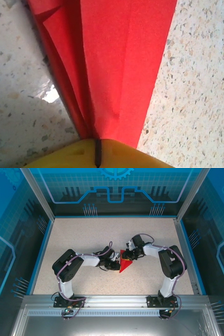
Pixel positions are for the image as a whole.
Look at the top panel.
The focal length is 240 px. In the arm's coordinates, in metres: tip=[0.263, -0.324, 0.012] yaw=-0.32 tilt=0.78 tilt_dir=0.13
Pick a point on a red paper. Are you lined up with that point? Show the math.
Red paper: at (113, 39)
Spot straight below the gripper: (93, 149)
Gap right in the image ≈ 0.001 m
Gap up in the image ≈ 0.045 m
Image right, in the arm's axes = (cos(yaw), sin(yaw)) = (cos(-0.32), sin(-0.32)) = (0.949, -0.315)
Image up, in the arm's axes = (-sin(yaw), cos(yaw)) = (0.315, 0.949)
Move = gap right × image right + gap up × image up = 0.001 × (0.949, -0.315) + 0.045 × (0.315, 0.949) = (0.015, 0.042) m
Goal = tip + move = (0.263, -0.324) + (0.015, 0.042) = (0.278, -0.282) m
Distance to move = √(0.015² + 0.042²) = 0.045 m
Lined up (within 0.02 m)? 0.045 ≥ 0.02, so no
